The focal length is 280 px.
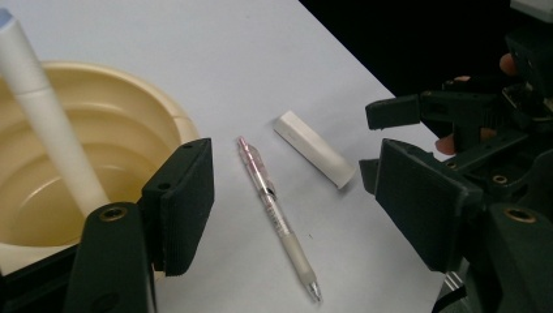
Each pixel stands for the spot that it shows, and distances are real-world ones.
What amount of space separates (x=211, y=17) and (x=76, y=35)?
0.491 feet

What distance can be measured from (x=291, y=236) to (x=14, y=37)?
0.194 meters

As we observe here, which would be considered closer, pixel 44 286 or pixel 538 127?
pixel 44 286

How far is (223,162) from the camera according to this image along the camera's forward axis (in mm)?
241

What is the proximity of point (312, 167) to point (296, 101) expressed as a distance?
8.8 cm

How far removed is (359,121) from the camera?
35.4cm

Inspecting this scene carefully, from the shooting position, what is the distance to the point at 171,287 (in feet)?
0.581

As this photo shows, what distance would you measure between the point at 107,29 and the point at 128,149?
0.572ft

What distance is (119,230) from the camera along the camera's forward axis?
0.065 meters

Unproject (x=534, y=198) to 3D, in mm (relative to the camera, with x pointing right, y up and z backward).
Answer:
(134, -22, -145)

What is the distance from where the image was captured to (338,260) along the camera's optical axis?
237 mm

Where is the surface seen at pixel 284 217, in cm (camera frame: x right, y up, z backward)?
(0.8, -5.0, -23.1)

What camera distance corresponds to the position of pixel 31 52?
105 millimetres

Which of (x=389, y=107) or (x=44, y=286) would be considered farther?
(x=389, y=107)

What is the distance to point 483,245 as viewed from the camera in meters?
0.067

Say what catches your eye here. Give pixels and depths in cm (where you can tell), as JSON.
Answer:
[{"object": "white marker", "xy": [44, 123], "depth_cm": 11.0}, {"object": "clear ballpoint pen", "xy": [277, 218]}, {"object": "ribbed cream pen holder", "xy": [98, 162]}, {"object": "white cap", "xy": [313, 149], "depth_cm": 26.7}]

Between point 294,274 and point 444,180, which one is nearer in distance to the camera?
point 444,180

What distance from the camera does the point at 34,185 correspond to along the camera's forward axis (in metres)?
0.159
